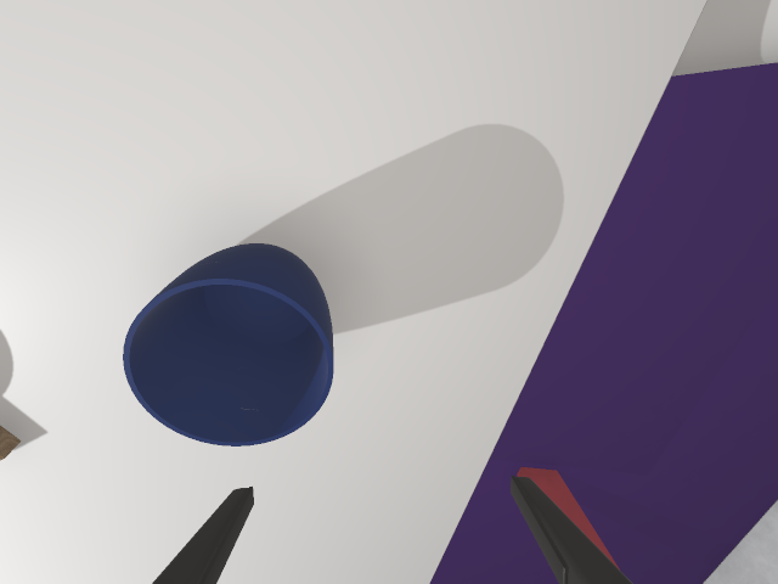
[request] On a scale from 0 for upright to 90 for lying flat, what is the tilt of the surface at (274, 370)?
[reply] approximately 9°
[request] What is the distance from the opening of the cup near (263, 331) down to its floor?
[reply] approximately 7 cm
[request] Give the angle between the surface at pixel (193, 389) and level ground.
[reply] approximately 87°
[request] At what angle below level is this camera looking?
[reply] approximately 65°
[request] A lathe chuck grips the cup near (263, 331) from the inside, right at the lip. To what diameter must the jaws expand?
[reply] approximately 7 cm
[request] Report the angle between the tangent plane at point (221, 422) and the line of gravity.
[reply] approximately 1°
